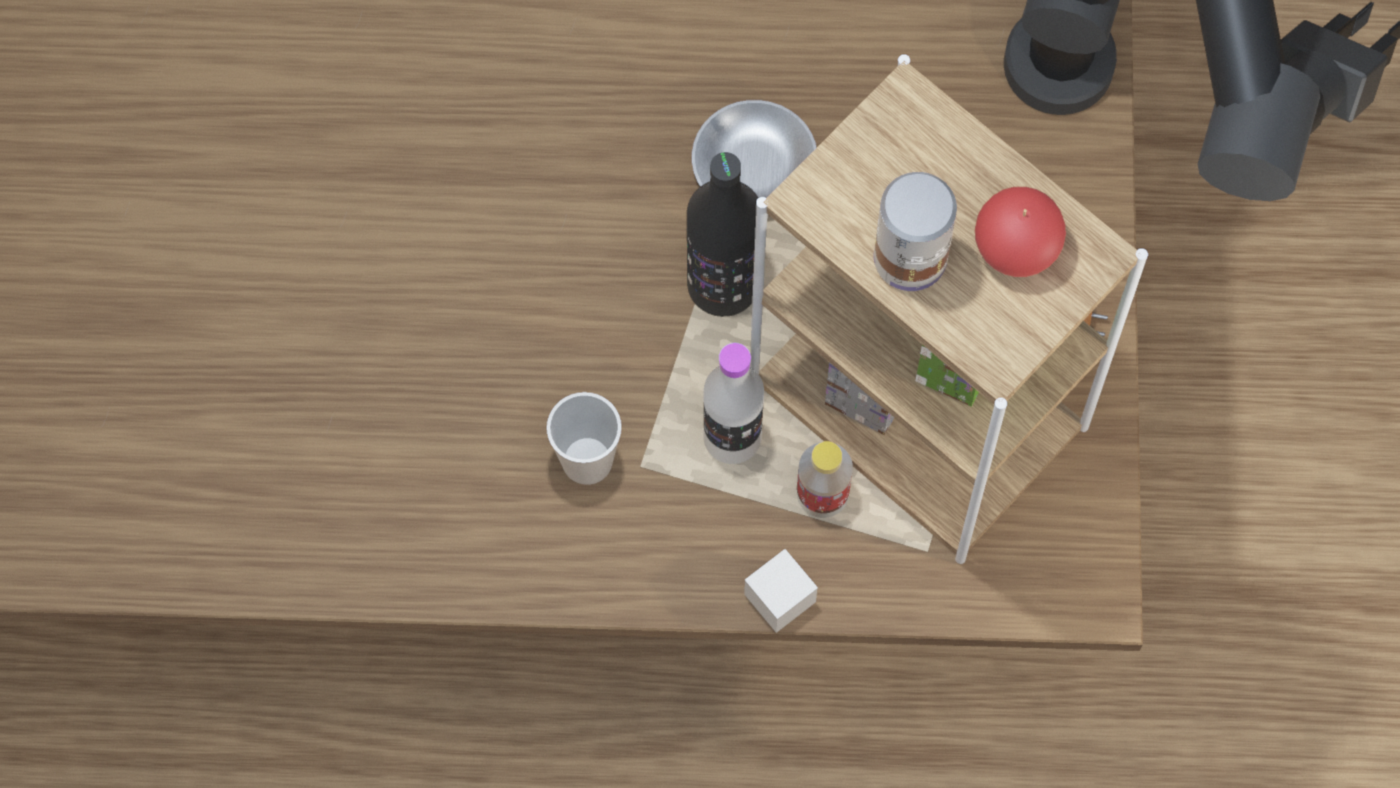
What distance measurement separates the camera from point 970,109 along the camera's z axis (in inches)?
136.82

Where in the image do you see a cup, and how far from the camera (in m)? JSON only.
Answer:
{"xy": [584, 436], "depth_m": 3.339}

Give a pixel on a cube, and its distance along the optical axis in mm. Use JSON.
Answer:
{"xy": [780, 590], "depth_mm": 3239}

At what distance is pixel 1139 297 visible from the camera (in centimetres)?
406.7

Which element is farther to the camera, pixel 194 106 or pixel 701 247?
pixel 194 106

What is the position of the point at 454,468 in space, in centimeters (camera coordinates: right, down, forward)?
(-25.2, 7.7, 333.7)

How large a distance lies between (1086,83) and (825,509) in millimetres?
551

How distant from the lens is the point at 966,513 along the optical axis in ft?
10.83

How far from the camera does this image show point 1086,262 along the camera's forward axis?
290.8cm

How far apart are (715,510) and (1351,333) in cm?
109.7

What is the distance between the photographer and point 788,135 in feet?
11.32

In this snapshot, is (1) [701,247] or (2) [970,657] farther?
(2) [970,657]

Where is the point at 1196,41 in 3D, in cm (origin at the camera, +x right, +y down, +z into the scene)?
(64.0, -45.4, 418.7)

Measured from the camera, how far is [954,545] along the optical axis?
3290 millimetres

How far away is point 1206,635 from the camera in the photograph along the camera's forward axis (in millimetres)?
3917

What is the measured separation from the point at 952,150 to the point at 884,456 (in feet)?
1.56

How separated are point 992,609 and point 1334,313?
0.97m

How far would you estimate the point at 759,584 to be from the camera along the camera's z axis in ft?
10.63

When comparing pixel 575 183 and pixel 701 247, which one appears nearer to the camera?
pixel 701 247
